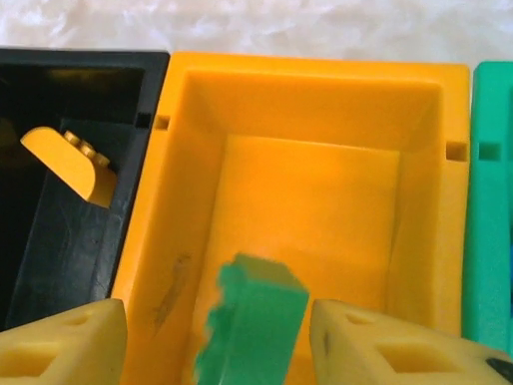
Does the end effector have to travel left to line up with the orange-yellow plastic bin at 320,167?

No

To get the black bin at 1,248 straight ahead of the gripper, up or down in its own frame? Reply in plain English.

To aim directly at the black bin at 1,248, the end effector must shift, in its own frame, down.

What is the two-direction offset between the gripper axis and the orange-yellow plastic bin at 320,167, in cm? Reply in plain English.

The in-plane displacement from the gripper axis to the orange-yellow plastic bin at 320,167 amounts to 5.9 cm to the right and 2.2 cm down.

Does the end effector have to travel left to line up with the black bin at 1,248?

Yes

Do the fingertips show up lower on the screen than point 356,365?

No.

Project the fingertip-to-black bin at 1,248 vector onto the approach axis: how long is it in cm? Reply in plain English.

Along the tool axis, the black bin at 1,248 sits beyond the tool tip by 12.5 cm.

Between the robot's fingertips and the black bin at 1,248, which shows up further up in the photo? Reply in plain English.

The black bin at 1,248 is further up in the photo.

